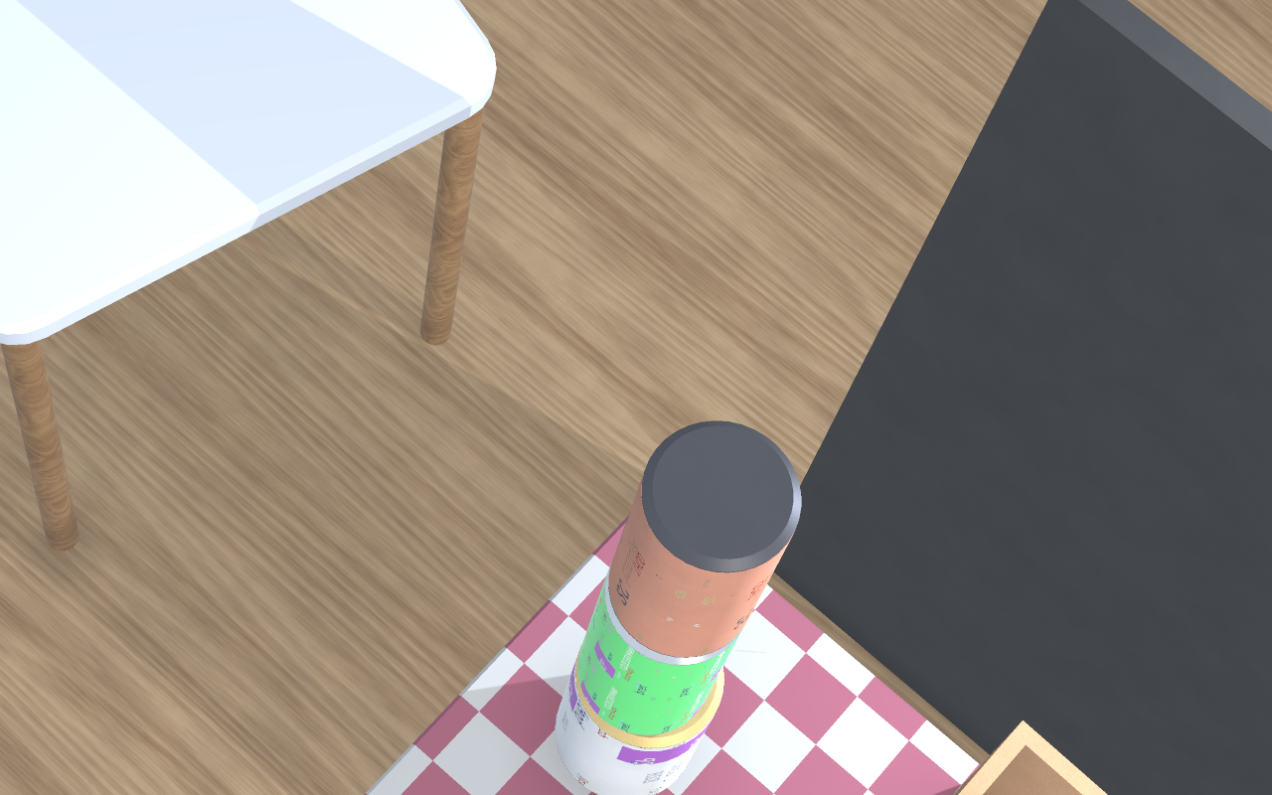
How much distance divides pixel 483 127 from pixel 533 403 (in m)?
0.286

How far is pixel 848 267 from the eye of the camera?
243.3cm

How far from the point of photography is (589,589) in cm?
140.1

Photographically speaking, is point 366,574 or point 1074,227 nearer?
point 1074,227

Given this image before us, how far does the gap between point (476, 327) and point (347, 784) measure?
441mm

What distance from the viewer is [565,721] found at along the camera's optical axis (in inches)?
51.90

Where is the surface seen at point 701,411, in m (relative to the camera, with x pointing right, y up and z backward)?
(0.059, -0.013, -2.355)

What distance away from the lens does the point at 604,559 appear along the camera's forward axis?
1409 mm

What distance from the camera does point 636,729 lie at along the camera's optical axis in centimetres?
124.7

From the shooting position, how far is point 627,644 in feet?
3.781

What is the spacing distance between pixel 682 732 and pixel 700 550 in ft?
0.808

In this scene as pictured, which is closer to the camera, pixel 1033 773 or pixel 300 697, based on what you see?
pixel 1033 773

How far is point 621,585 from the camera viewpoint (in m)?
1.120

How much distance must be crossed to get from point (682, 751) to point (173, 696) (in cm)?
99.6

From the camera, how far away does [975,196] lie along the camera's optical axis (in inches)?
64.76

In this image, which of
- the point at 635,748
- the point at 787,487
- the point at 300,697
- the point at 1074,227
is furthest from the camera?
the point at 300,697

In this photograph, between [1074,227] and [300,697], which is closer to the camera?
[1074,227]

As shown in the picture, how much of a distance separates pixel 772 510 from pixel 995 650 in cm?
109.1

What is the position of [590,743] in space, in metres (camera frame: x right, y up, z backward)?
(-0.023, -0.173, -1.291)

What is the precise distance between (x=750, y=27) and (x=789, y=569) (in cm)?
57.1

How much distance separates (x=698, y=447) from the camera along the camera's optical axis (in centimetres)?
105.6

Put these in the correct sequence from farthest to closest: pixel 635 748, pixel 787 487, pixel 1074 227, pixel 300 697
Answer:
pixel 300 697
pixel 1074 227
pixel 635 748
pixel 787 487

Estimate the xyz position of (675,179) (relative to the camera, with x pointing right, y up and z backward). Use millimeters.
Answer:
(37, 206, -2447)
